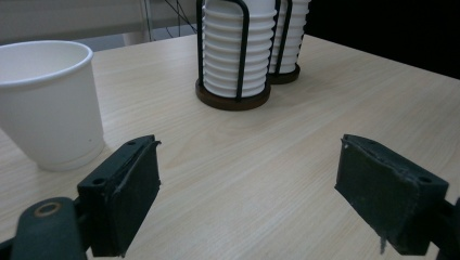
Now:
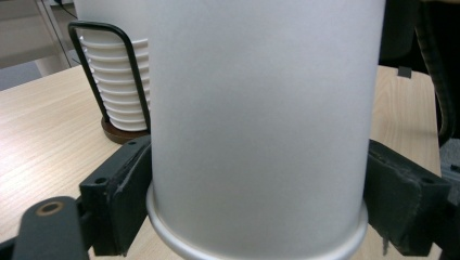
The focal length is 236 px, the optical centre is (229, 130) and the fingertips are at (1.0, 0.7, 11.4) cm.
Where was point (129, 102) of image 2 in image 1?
[229, 69]
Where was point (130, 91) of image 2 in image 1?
[233, 60]
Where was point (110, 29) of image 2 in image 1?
[234, 1]
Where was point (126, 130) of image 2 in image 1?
[217, 95]
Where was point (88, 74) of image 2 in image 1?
[199, 40]
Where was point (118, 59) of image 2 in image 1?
[233, 28]
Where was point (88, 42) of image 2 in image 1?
[209, 10]
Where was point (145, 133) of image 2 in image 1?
[233, 101]
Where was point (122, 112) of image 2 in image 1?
[219, 77]
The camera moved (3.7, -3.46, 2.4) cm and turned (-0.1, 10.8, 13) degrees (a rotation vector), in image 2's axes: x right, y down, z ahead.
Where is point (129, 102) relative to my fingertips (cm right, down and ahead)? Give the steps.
In image 1: (229, 69)
Lens distortion: small
Corrected for the turn = (229, 69) rotated by (0.1, -10.8, -13) degrees = (170, 74)
Shift in x = 170 − 129 = 41 px
Pixels from centre = 170 − 229 = -59 px
Depth = (focal length × move right − pixels from centre × move ahead) / shift = (236 × 3.7 − (-59) × 2.4) / 41 = (873.2 − (-141.6)) / 41 = 1014.8 / 41 = 24.8 cm
Right of the camera = (x − centre x) × depth / focal length = (129 − 229) × 24.8 / 236 = -10.5 cm
Down from the camera = (y − centre y) × depth / focal length = (102 − 130) × 24.8 / 236 = -2.9 cm
From the fingertips = (right, down, depth) − fingertips = (-10.5, -2.9, 24.8) − (1.0, 0.7, 11.4) = (-11.5, -3.6, 13.4) cm
Between the fingers? no
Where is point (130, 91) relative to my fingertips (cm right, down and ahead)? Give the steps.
In image 1: (233, 60)
Lens distortion: small
Corrected for the turn = (233, 60) rotated by (0.1, -10.8, -13) degrees = (172, 64)
Shift in x = 172 − 130 = 42 px
Pixels from centre = 172 − 229 = -57 px
Depth = (focal length × move right − pixels from centre × move ahead) / shift = (236 × 3.7 − (-57) × 2.4) / 42 = (873.2 − (-136.8)) / 42 = 1010 / 42 = 24.0 cm
Right of the camera = (x − centre x) × depth / focal length = (130 − 229) × 24.0 / 236 = -10.1 cm
Down from the camera = (y − centre y) × depth / focal length = (91 − 130) × 24.0 / 236 = -4.0 cm
From the fingertips = (right, down, depth) − fingertips = (-10.1, -4.0, 24.0) − (1.0, 0.7, 11.4) = (-11.1, -4.7, 12.6) cm
Between the fingers? no
